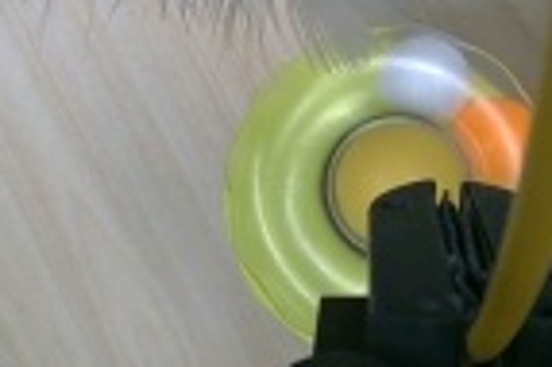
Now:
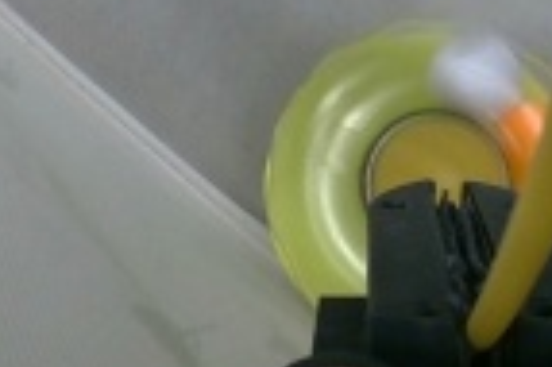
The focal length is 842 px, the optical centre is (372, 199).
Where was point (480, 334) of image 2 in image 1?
on the gripper
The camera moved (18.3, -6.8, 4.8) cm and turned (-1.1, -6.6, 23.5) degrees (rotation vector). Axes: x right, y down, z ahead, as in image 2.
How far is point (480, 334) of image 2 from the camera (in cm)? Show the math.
Match in image 1: it moves with the camera, so can't triangulate
Depth ≈ 8.4 cm
